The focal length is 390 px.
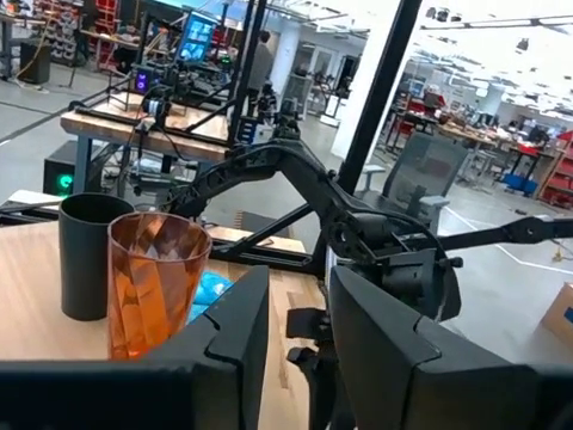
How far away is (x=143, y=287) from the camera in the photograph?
1.018 feet

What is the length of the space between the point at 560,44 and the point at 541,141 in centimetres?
131.3

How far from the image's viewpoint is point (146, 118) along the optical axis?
6.151 feet

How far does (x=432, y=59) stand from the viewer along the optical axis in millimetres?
5663

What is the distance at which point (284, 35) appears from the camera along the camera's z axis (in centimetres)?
542.2

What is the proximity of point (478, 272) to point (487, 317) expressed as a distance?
83.9 cm

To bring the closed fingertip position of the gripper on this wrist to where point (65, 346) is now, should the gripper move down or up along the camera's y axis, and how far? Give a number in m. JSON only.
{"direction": "down", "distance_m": 0.117}

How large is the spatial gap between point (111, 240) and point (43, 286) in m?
0.227

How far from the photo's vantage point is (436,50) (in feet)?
18.300

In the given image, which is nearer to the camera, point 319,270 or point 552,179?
point 319,270

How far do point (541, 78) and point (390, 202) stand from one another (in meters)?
3.991

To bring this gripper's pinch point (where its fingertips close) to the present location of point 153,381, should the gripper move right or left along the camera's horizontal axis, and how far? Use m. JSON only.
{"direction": "left", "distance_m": 0.017}

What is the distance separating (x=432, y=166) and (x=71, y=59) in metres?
5.190

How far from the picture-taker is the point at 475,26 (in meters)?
5.249

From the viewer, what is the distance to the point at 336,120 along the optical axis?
225.65 inches

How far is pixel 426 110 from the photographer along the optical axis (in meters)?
5.916

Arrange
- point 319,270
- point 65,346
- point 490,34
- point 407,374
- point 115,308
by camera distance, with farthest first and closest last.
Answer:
point 490,34, point 319,270, point 65,346, point 115,308, point 407,374

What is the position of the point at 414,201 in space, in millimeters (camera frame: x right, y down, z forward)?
(911, -97, 2797)

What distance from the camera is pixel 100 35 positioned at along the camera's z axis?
16.929 ft

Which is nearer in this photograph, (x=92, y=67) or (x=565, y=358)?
(x=565, y=358)

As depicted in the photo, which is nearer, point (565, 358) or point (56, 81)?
point (565, 358)

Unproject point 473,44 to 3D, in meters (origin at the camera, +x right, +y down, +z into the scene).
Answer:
(2.567, -2.342, 5.417)

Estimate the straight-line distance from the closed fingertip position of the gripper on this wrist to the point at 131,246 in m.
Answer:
0.290

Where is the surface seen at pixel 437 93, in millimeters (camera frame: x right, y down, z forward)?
(2231, -1795, 5822)

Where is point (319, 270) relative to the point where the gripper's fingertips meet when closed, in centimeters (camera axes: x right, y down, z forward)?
(7.5, 11.9, 86.3)

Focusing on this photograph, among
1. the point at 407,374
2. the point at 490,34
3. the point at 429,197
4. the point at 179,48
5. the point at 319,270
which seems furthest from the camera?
the point at 490,34

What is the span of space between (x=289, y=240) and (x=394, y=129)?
535.6 cm
